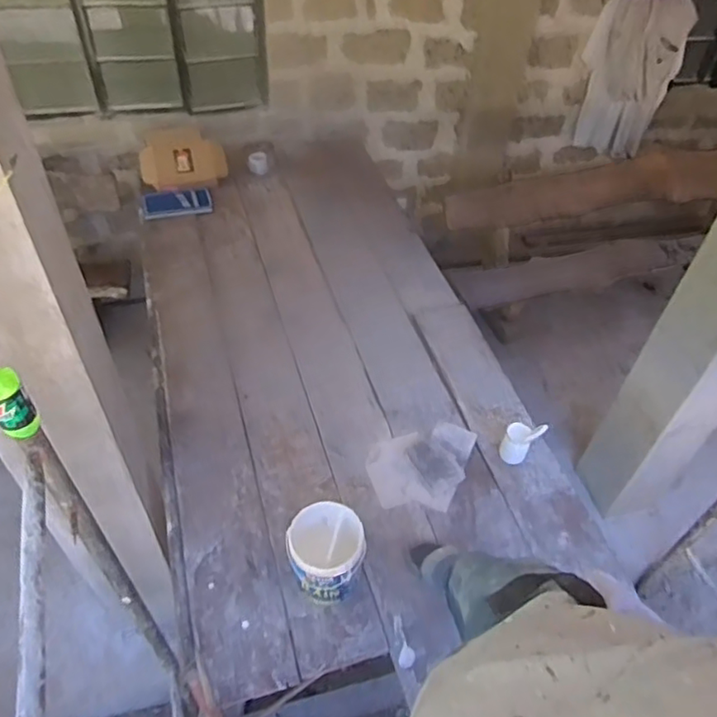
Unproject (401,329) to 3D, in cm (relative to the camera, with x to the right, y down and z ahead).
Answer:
(14.8, -10.2, 206.0)

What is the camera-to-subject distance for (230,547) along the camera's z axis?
1479 mm

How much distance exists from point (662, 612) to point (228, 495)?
177.0cm

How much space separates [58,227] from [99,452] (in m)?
0.509

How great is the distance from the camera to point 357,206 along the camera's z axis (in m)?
2.780

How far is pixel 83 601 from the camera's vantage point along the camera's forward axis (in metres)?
1.866

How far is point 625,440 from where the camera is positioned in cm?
217.5

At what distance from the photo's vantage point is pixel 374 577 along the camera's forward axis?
145.2cm

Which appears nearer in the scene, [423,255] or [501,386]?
[501,386]

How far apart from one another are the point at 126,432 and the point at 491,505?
975mm

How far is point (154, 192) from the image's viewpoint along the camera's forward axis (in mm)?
2552

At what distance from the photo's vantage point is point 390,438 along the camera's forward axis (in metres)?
1.732

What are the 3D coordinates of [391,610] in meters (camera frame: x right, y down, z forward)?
(0.078, 0.591, 1.382)

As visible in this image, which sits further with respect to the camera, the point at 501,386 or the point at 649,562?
the point at 649,562

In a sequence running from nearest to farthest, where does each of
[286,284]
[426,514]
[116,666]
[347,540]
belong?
1. [347,540]
2. [426,514]
3. [116,666]
4. [286,284]

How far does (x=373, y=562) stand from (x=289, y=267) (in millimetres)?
1255

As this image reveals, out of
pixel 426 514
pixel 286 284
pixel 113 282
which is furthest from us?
pixel 113 282

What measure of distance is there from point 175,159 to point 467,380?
1607 millimetres

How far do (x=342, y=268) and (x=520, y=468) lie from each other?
1097 mm

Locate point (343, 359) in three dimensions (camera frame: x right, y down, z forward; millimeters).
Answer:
(-51, 4, 1975)

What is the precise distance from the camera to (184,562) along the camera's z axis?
144.7cm

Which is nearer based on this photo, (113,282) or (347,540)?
(347,540)

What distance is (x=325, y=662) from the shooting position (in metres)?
1.280
